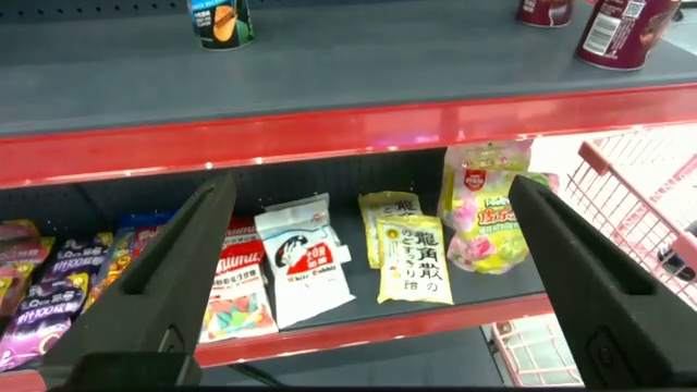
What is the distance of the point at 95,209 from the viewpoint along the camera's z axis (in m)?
0.70

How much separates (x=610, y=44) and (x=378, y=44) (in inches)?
9.28

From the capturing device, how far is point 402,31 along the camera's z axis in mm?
444

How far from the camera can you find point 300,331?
1.953ft

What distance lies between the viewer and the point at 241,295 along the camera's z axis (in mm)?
605

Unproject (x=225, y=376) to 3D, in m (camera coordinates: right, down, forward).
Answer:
(-0.306, 0.433, 0.900)

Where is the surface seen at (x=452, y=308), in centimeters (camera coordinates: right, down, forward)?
(18.3, 18.3, 62.6)

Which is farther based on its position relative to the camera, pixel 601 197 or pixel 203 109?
pixel 601 197

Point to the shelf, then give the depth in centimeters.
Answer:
(327, 131), 31.1 centimeters

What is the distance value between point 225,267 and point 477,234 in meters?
0.44

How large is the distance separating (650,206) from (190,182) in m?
0.76

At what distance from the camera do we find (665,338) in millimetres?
69

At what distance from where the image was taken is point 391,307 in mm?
620

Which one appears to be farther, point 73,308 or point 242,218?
point 242,218

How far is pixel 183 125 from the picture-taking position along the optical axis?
0.968 feet

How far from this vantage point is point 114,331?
0.07 metres

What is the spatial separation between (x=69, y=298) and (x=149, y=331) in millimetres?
716

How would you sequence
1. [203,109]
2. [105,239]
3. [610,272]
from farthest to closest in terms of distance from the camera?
[105,239] > [203,109] > [610,272]
